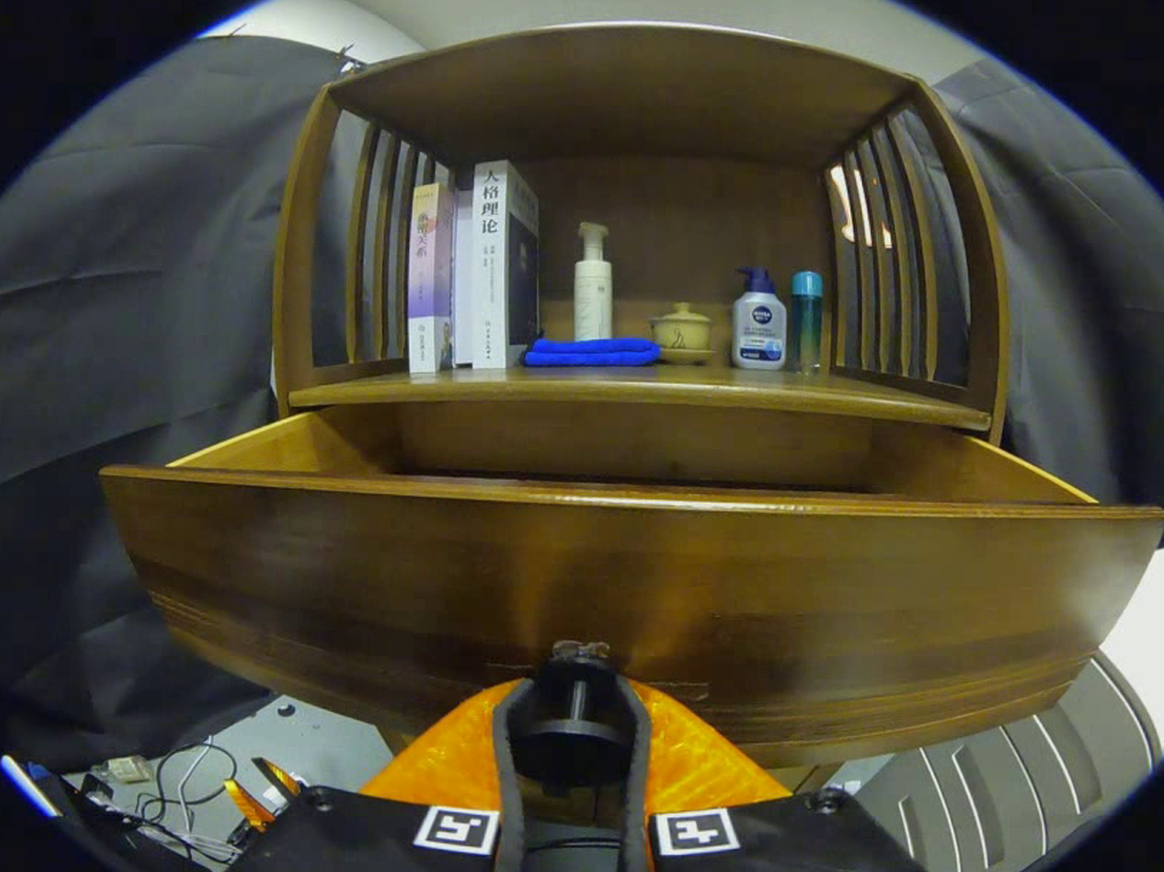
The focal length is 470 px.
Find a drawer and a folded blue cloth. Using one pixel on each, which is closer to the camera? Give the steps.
Drawer: at (632, 599), depth: about 13.9 cm
Folded blue cloth: at (592, 351), depth: about 44.4 cm
Compare the depths: 13.9 < 44.4
Answer: drawer
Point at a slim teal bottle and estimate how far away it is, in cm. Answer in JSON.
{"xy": [806, 318], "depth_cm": 45.7}
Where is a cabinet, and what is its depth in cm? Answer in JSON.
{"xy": [302, 255], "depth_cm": 28.0}
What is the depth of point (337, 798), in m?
0.066
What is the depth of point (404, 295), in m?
0.442
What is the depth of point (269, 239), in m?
0.690
